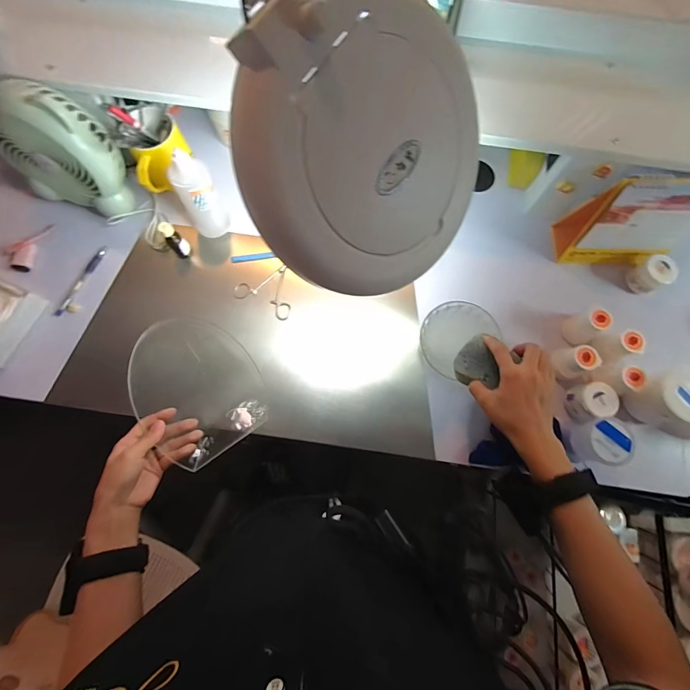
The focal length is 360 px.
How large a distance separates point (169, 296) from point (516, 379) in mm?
554

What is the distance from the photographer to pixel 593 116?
687 millimetres

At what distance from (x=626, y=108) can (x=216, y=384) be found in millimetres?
868

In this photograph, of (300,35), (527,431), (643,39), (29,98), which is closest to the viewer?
(300,35)

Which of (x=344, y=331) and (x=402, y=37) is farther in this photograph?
(x=344, y=331)

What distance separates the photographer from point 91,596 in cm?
37.3

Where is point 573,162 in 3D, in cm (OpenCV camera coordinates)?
(34.8, -27.7, 54.3)

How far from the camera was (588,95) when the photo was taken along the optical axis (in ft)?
2.165

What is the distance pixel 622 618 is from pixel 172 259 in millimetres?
737

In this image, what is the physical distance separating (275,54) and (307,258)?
0.407ft

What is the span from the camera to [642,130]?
0.672 m

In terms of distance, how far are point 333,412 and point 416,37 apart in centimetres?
46.4

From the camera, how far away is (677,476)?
0.551 m

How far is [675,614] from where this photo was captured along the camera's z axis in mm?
441

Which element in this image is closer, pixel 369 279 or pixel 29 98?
pixel 369 279

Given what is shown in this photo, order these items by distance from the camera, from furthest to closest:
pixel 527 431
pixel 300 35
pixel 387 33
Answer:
pixel 527 431, pixel 387 33, pixel 300 35

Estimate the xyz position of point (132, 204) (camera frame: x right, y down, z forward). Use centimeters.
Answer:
(-36.3, -24.1, 62.0)

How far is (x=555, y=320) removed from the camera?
597 mm

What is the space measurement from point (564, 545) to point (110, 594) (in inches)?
18.14

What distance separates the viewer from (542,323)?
0.610 m

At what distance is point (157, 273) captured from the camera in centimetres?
63.2

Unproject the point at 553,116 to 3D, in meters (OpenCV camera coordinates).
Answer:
(0.413, -0.453, 0.706)
